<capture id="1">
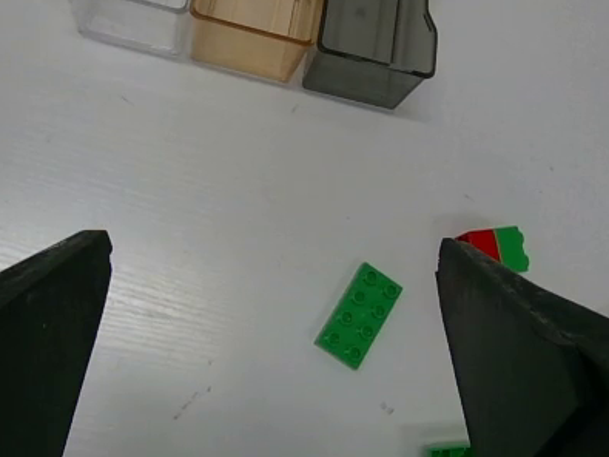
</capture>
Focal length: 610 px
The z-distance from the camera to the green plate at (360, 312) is 405 mm.
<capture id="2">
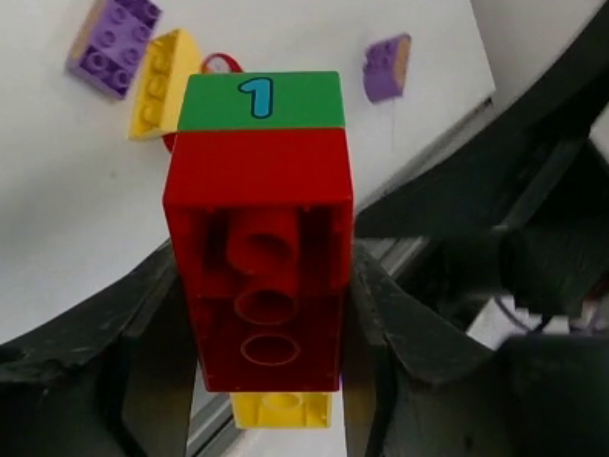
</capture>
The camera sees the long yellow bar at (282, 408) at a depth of 190 mm.
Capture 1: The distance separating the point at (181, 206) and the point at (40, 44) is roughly 148 mm.
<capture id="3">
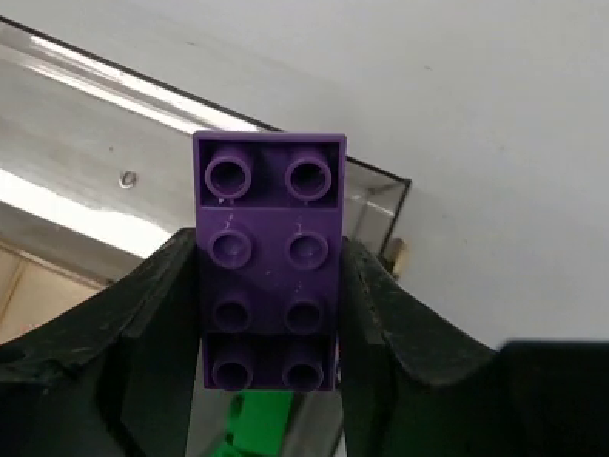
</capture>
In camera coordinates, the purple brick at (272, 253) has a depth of 134 mm.
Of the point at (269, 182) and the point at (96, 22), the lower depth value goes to the point at (269, 182).
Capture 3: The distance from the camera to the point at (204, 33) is 287 mm.
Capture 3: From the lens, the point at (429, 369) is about 71 mm away.
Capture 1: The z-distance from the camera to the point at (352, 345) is 400 mm.
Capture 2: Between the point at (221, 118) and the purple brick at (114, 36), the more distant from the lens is the purple brick at (114, 36).
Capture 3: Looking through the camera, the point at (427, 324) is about 91 mm away.
